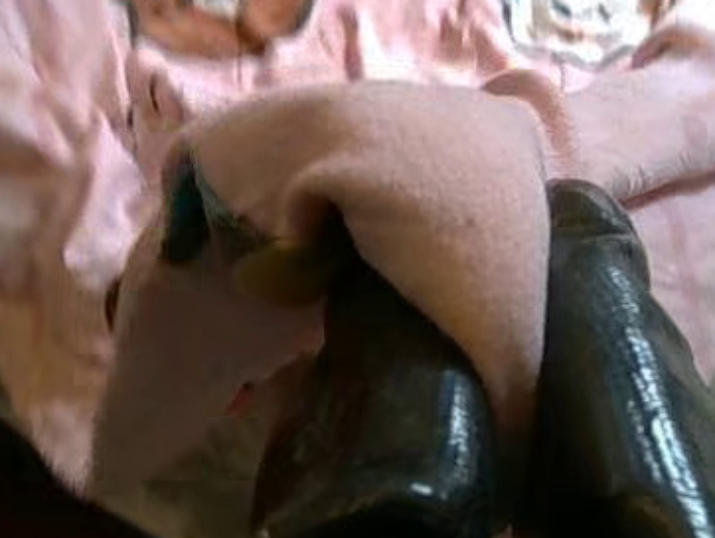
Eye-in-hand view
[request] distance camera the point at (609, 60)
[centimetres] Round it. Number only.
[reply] 64
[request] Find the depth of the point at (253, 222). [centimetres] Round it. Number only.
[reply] 8
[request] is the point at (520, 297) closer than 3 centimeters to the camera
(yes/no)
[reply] No.
